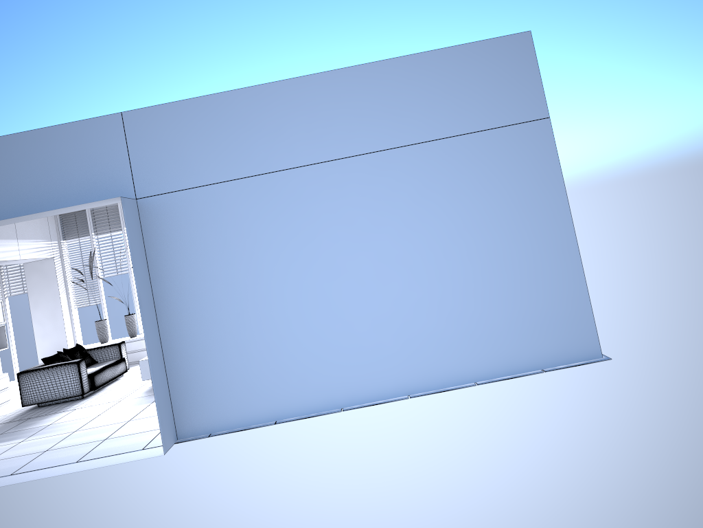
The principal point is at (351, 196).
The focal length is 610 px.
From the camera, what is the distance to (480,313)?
5477 mm

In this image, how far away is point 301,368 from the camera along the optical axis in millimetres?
5483

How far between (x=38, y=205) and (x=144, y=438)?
7.92 feet

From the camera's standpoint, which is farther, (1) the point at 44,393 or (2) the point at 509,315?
(1) the point at 44,393

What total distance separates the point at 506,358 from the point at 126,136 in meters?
4.04

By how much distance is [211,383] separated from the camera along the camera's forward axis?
549cm

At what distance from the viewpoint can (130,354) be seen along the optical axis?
36.3 ft

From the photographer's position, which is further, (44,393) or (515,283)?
(44,393)

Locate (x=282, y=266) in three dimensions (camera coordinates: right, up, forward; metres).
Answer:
(-0.63, -0.64, 5.54)

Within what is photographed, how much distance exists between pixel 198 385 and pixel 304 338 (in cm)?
105

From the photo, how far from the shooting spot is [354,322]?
5.50 meters

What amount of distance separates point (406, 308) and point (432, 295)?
0.86ft

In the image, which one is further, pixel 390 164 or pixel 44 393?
pixel 44 393

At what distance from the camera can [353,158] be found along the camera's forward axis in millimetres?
5594

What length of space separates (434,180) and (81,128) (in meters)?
3.34

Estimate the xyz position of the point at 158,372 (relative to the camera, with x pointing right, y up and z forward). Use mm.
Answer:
(-1701, -1550, 5346)

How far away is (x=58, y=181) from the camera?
5.65 metres

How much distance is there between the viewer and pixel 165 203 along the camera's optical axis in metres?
5.61

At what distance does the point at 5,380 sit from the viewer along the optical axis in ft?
31.0

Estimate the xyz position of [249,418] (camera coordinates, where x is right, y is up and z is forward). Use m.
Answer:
(-0.92, -2.00, 5.46)

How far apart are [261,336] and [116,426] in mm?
2272
